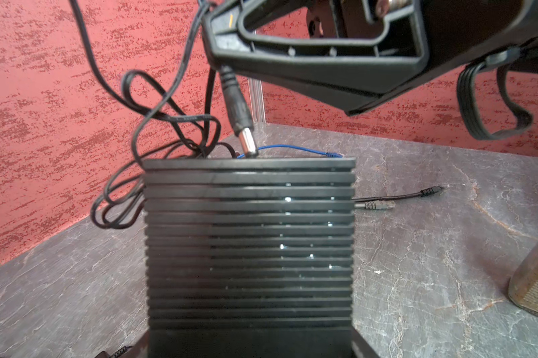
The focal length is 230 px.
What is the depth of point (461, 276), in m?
0.261
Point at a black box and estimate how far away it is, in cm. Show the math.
Location: (249, 243)
Edges: (147, 279), (352, 279)
Apparent span = 352 - 147 = 205 px
Physical span ≈ 6.4 cm
Distance = focal length × physical span / apparent span = 230 × 6.4 / 205 = 7.2 cm
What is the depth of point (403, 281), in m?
0.266
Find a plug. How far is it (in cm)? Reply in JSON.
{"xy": [240, 116], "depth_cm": 8.7}
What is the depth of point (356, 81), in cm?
9.2
